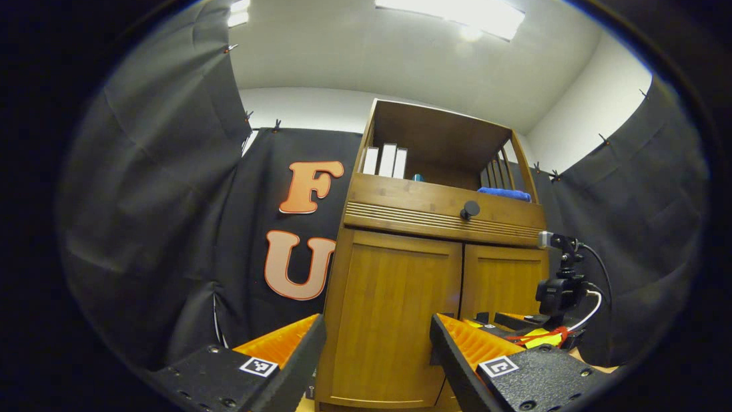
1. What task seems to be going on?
Possibly approaching the cabinet to open it
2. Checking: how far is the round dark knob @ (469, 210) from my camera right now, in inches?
In camera coordinates, the round dark knob @ (469, 210) has a depth of 17.9 in.
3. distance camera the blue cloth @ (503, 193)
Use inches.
The blue cloth @ (503, 193) appears at a camera distance of 21.8 in.
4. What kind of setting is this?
Indoor room with black curtains
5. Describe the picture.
A gripper with orange-lined fingers faces a wooden cabinet with an open shelf, beside black curtains, large orange letters and a cabled device on the right.
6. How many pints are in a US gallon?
8 pints
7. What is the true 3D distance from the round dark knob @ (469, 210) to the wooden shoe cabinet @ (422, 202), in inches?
The distance of the round dark knob @ (469, 210) from the wooden shoe cabinet @ (422, 202) is about 4.6 in.
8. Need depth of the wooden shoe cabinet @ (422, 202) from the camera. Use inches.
The wooden shoe cabinet @ (422, 202) appears at a camera distance of 20.0 in.
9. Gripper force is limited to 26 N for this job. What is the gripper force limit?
26 N
